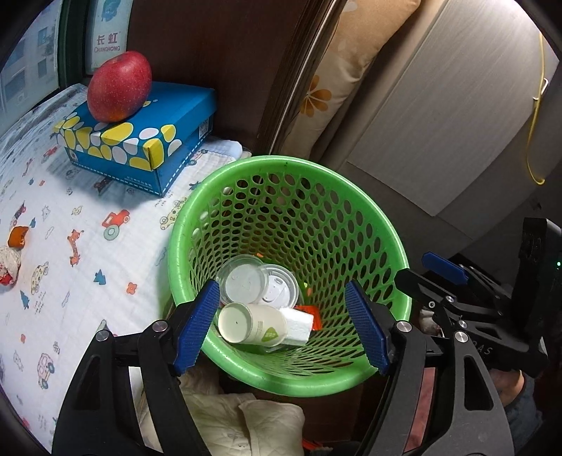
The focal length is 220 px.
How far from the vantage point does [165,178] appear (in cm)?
23.2

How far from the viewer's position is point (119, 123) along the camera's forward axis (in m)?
0.178

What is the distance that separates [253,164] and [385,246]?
0.201 metres

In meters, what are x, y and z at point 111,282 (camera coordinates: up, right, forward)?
(-0.058, -0.180, 0.169)

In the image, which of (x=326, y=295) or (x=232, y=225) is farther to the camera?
(x=326, y=295)

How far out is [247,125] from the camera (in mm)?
308

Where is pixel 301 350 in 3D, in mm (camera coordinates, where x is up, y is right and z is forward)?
(-193, 30, 298)

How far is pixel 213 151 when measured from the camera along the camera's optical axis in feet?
1.001

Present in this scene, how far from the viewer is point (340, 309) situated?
1.052ft

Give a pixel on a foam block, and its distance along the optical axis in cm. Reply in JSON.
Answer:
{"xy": [299, 324], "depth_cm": 30.8}

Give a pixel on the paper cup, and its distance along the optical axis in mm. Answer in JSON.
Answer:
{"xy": [251, 322], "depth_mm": 242}

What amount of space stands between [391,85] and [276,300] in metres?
0.521

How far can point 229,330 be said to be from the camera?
0.777ft

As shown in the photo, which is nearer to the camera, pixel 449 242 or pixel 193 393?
pixel 193 393

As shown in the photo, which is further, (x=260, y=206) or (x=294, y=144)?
(x=294, y=144)

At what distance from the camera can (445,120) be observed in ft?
1.212

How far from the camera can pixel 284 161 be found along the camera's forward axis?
27.1 centimetres

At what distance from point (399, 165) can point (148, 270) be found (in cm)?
60.0

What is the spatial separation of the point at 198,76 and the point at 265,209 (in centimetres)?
23.8

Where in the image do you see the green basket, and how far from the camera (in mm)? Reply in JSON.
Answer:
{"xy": [351, 196], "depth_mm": 290}
